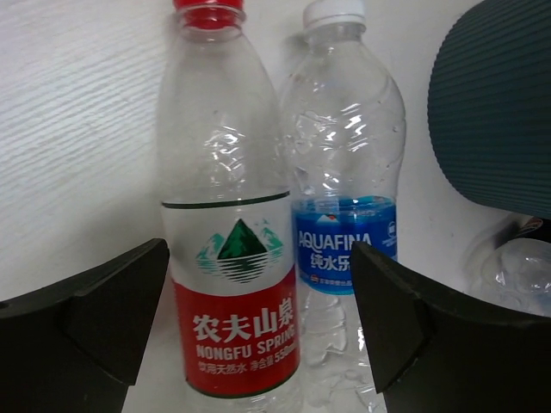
Leave the rightmost of the two items and take the other. Which one gets taken, the blue-label bottle located at x=344, y=215 or the red-label bottle located at x=232, y=258?
Answer: The red-label bottle
Which side of the red-label bottle located at x=232, y=258 is the blue-label bottle located at x=344, y=215 on, right or left?
Answer: Right
